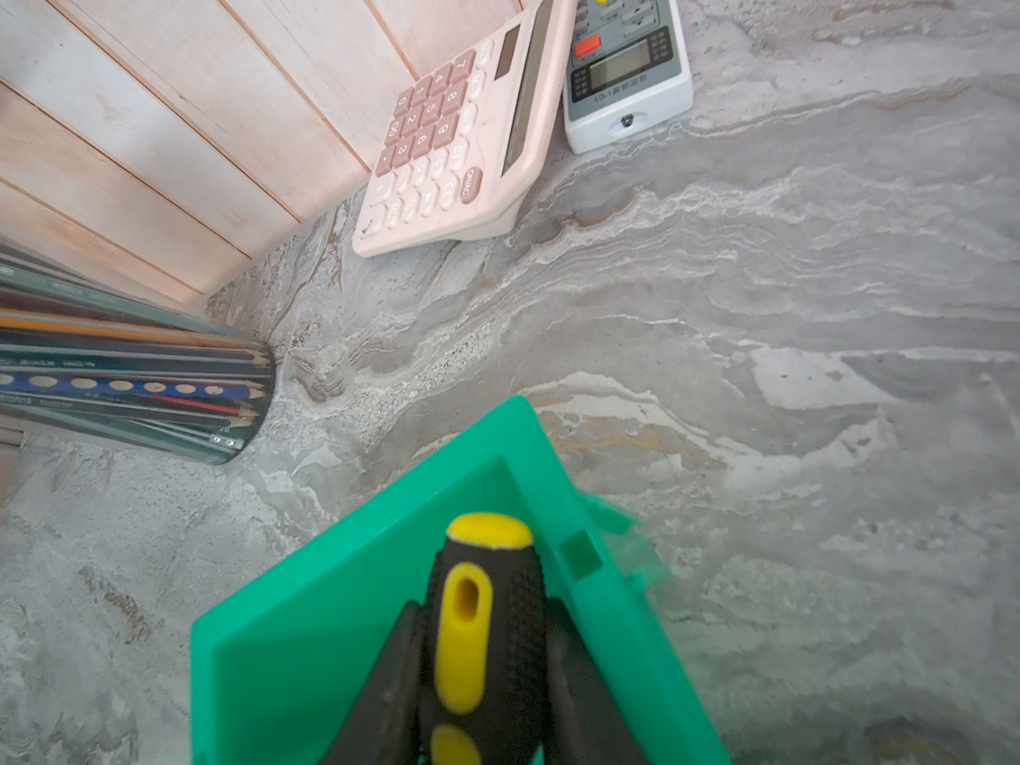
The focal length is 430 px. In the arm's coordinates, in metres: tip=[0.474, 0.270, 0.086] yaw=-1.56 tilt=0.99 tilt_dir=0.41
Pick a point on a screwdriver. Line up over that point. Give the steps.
Screwdriver: at (486, 625)
Spot straight below the gripper: (490, 625)
Gap right in the picture ≈ 0.010 m
Gap up in the picture ≈ 0.002 m
Picture right, in the arm's axes = (cos(yaw), sin(yaw)) = (cos(-1.56), sin(-1.56)) = (0.011, -1.000)
Picture up, in the arm's axes = (-sin(yaw), cos(yaw)) = (1.000, 0.011)
Move = gap right · picture right + gap up · picture up = 0.010 · (0.011, -1.000) + 0.002 · (1.000, 0.011) = (0.002, -0.010) m
New position = tip + move = (0.474, 0.270) + (0.002, -0.010) = (0.476, 0.260) m
Distance to move = √(0.002² + (-0.010)²) = 0.010 m
Lined up to begin with (within 0.02 m)? 0.010 < 0.02, so yes
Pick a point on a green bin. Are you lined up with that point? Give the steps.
Green bin: at (293, 633)
Spot straight below the gripper: (490, 625)
Gap right in the picture ≈ -0.064 m
Gap up in the picture ≈ -0.005 m
Picture right, in the arm's axes = (cos(yaw), sin(yaw)) = (cos(-1.56), sin(-1.56)) = (0.011, -1.000)
Picture up, in the arm's axes = (-sin(yaw), cos(yaw)) = (1.000, 0.011)
Move = gap right · picture right + gap up · picture up = -0.064 · (0.011, -1.000) + (-0.005) · (1.000, 0.011) = (-0.006, 0.064) m
New position = tip + move = (0.474, 0.270) + (-0.006, 0.064) = (0.468, 0.334) m
Distance to move = √((-0.006)² + 0.064²) = 0.064 m
Lined up (within 0.02 m)? 0.064 ≥ 0.02, so no
